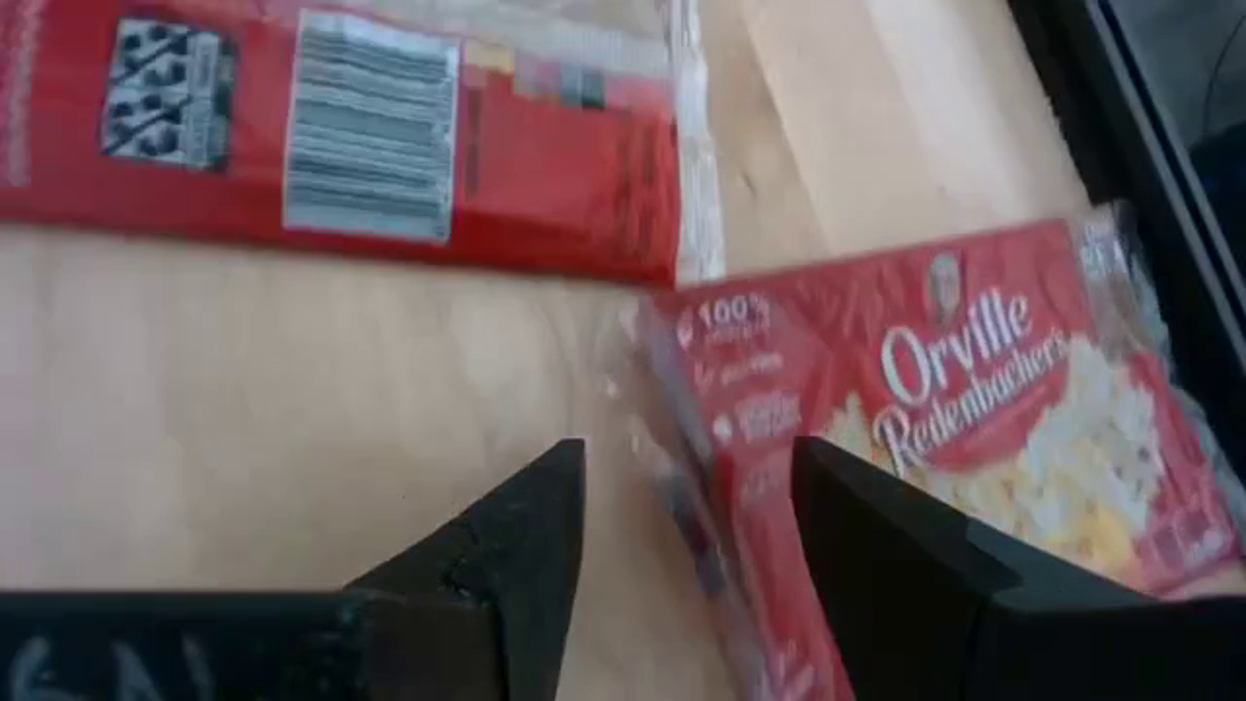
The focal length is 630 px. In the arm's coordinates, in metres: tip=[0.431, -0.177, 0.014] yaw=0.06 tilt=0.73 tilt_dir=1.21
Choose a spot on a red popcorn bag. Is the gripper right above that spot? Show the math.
Red popcorn bag: pixel (470, 133)
Spot straight below the gripper: (649, 469)
Gap right in the picture ≈ -0.041 m
Gap up in the picture ≈ 0.060 m
Picture right, in the arm's axes = (cos(yaw), sin(yaw)) = (cos(0.06), sin(0.06)) = (0.998, 0.060)
Picture up, in the arm's axes = (-sin(yaw), cos(yaw)) = (-0.060, 0.998)
Move = gap right × picture right + gap up × picture up = -0.041 × (0.998, 0.060) + 0.060 × (-0.060, 0.998) = (-0.045, 0.057) m
Target = tip + move = (0.431, -0.177) + (-0.045, 0.057) = (0.386, -0.120) m
Length of the move = √((-0.045)² + 0.057²) = 0.073 m
Lined up (within 0.02 m)? 0.073 ≥ 0.02, so no
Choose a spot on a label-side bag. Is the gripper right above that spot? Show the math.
Label-side bag: pixel (954, 353)
Spot straight below the gripper: (649, 469)
Gap right in the picture ≈ 0.076 m
Gap up in the picture ≈ 0.030 m
Picture right, in the arm's axes = (cos(yaw), sin(yaw)) = (cos(0.06), sin(0.06)) = (0.998, 0.060)
Picture up, in the arm's axes = (-sin(yaw), cos(yaw)) = (-0.060, 0.998)
Move = gap right × picture right + gap up × picture up = 0.076 × (0.998, 0.060) + 0.030 × (-0.060, 0.998) = (0.074, 0.034) m
Target = tip + move = (0.431, -0.177) + (0.074, 0.034) = (0.505, -0.143) m
Length of the move = √(0.074² + 0.034²) = 0.081 m
Lined up (within 0.02 m)? 0.081 ≥ 0.02, so no
